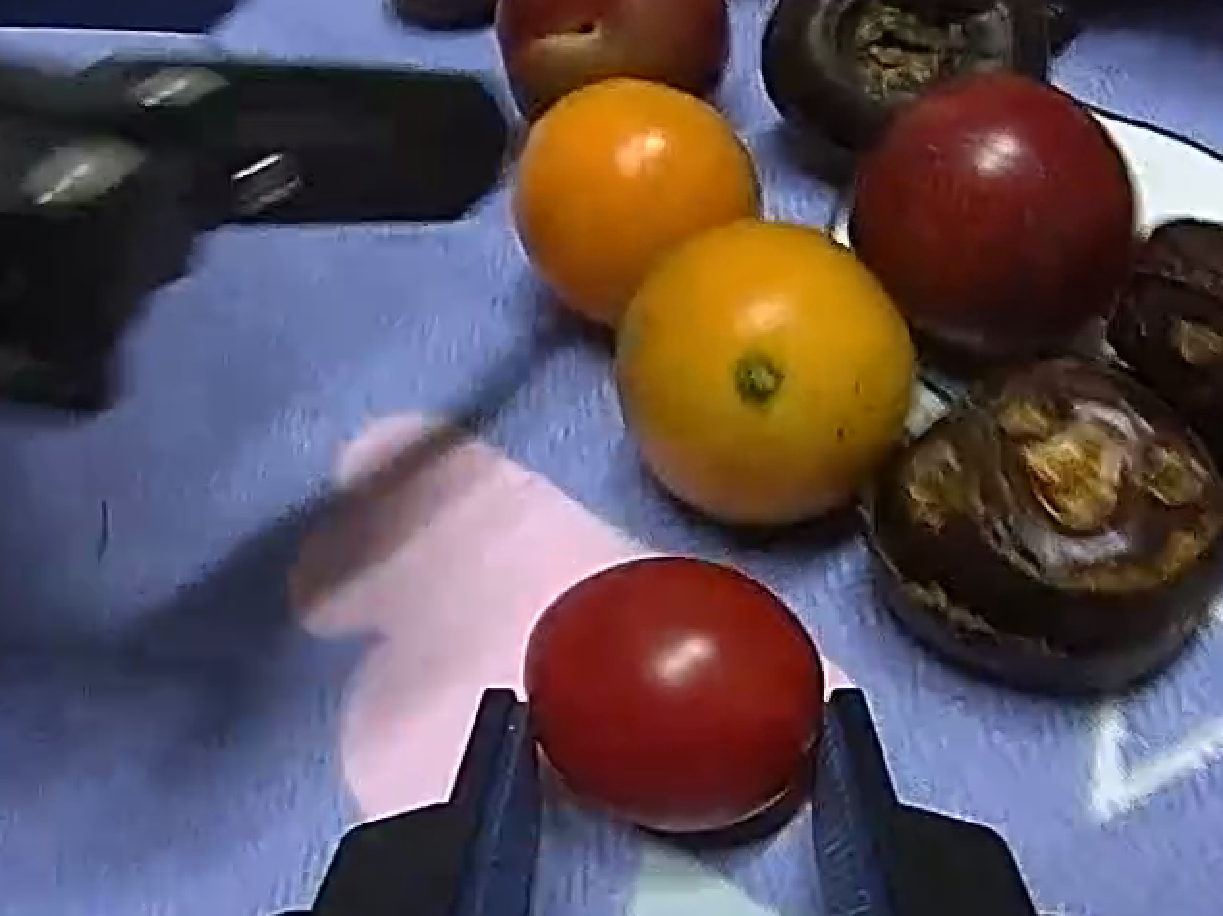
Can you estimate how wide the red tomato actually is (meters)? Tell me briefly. It's about 0.029 m across.
